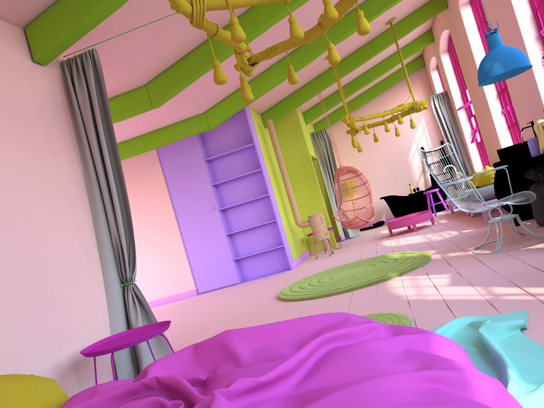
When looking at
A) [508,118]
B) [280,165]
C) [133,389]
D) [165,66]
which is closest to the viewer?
[133,389]

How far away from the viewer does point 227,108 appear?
760 cm

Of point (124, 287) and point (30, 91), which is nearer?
point (30, 91)

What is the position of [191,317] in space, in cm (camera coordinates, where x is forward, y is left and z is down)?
(622, 106, 142)

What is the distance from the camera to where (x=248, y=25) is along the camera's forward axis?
540cm

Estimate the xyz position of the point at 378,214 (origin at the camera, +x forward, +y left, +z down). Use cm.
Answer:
(1325, -300, 15)

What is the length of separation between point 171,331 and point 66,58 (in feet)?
10.4

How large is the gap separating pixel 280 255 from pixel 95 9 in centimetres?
569

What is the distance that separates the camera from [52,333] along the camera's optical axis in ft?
10.2

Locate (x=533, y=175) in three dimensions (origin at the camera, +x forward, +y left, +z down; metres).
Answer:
(5.36, -2.97, -0.39)

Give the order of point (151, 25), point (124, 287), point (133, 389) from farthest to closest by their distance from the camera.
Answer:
1. point (151, 25)
2. point (124, 287)
3. point (133, 389)

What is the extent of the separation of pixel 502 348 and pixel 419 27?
9.23 m

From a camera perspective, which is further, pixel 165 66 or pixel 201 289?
pixel 201 289

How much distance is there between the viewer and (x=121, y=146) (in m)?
8.02

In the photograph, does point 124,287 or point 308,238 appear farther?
point 308,238

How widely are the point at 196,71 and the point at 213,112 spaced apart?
2.09 m

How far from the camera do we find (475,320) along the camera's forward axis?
2.82 meters

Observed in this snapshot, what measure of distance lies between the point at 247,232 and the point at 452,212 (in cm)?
463

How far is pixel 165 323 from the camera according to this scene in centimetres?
330

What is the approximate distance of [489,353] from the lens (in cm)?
229

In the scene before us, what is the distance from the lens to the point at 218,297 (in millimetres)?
7504

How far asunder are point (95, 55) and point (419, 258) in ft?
12.7

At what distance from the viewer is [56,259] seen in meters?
3.35
